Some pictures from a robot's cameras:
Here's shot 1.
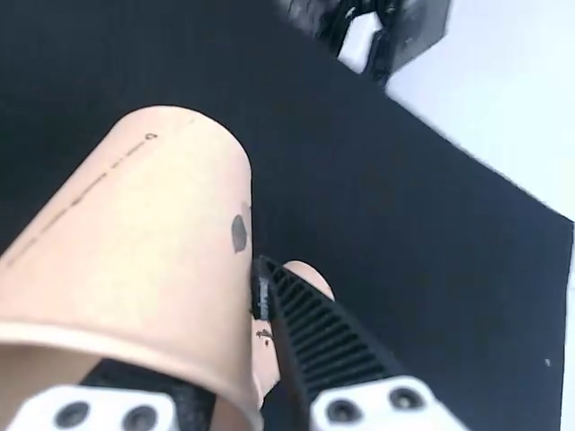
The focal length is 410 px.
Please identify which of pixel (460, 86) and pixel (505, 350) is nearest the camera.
pixel (505, 350)
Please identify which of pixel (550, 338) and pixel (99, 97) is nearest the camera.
pixel (99, 97)
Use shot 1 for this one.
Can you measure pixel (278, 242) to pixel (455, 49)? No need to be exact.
884mm
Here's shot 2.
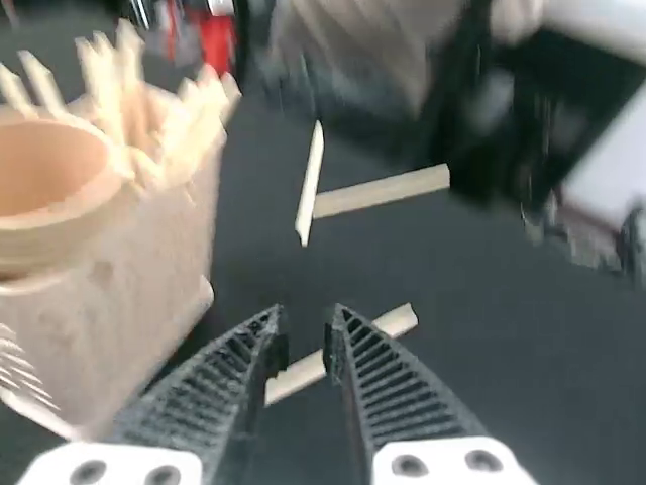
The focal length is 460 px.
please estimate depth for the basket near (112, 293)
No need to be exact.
218mm
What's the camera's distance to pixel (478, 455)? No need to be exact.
80mm
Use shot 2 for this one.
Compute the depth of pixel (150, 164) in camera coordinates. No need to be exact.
200mm
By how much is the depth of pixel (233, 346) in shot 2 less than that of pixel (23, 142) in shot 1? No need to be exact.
163mm
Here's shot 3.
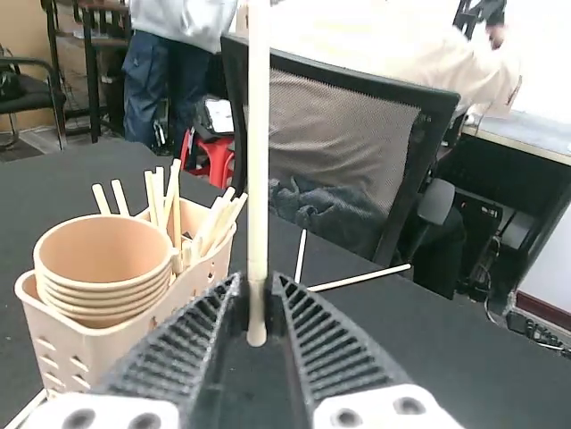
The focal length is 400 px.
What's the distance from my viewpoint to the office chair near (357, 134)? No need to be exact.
810mm
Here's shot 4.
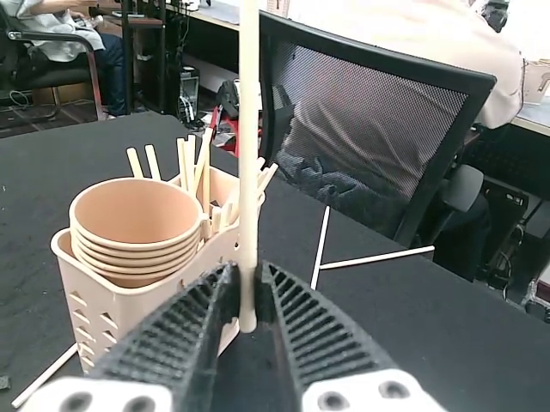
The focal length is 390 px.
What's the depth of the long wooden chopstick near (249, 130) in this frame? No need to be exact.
123mm
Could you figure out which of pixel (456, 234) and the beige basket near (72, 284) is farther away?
pixel (456, 234)
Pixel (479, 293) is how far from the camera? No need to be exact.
496mm
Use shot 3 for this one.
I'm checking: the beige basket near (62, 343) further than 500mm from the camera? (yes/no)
no
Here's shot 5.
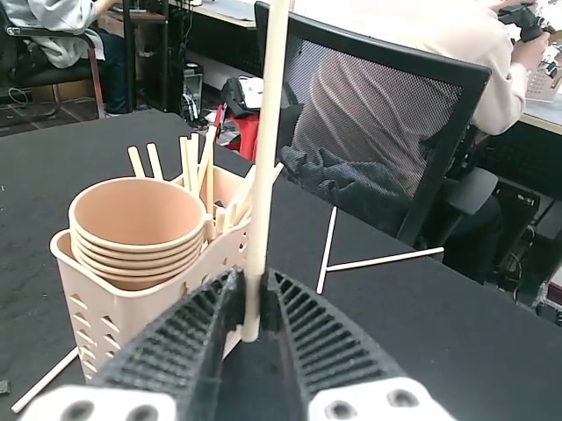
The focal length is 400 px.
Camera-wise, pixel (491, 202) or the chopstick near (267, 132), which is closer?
the chopstick near (267, 132)
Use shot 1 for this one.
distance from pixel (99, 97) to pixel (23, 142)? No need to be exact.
61mm
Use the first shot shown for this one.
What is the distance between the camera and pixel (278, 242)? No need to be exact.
336mm
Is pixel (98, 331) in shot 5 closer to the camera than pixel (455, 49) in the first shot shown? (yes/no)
yes
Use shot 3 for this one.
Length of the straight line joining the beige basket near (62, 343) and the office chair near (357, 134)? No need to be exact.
681mm
